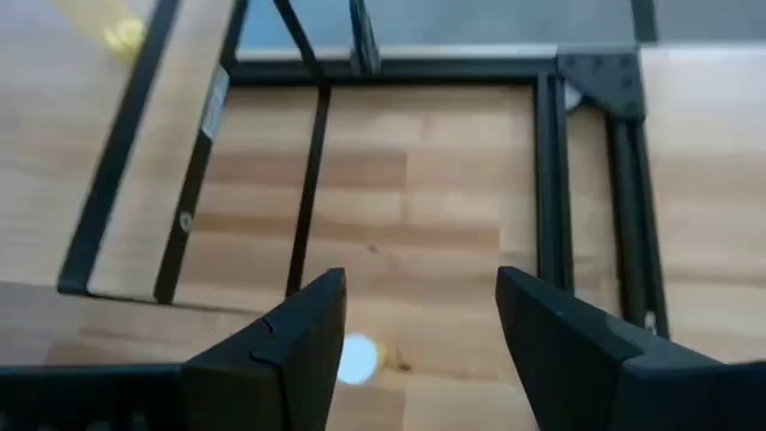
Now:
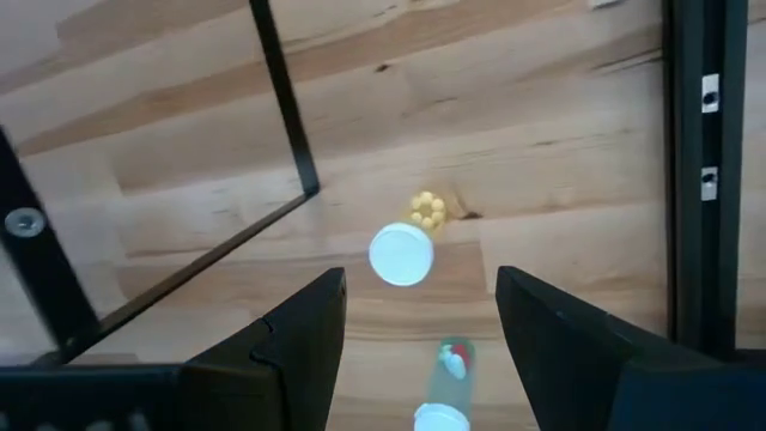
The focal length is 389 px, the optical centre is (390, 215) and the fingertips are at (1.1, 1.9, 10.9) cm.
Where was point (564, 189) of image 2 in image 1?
[473, 361]
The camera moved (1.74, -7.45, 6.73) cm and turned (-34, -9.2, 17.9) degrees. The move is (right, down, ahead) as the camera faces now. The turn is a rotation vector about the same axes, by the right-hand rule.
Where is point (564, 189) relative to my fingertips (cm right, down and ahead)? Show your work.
Same point in image 1: (473, 361)
Lens distortion: small
Without the rotation = (473, 361) rotated by (34, 9.2, -17.9) degrees = (545, 82)
Disparity in y = 82 − 189 = -107 px
Pixels from centre = 82 − 215 = -133 px
Depth = (focal length × move down − pixels from centre × move ahead) ÷ disparity = (389 × (-7.45) − (-133) × 6.73) ÷ (-107) = (-2898.05 − (-895.09)) ÷ (-107) = -2002.96 ÷ (-107) = 18.7 cm
Right of the camera = (x − centre x) × depth ÷ focal length = (564 − 390) × 18.7 ÷ 389 = 8.4 cm
Down from the camera = (y − centre y) × depth ÷ focal length = (189 − 215) × 18.7 ÷ 389 = -1.2 cm
From the fingertips = (right, down, depth) − fingertips = (8.4, -1.2, 18.7) − (1.1, 1.9, 10.9) = (7.3, -3.1, 7.8) cm
Would closing now pinch that exact spot? no
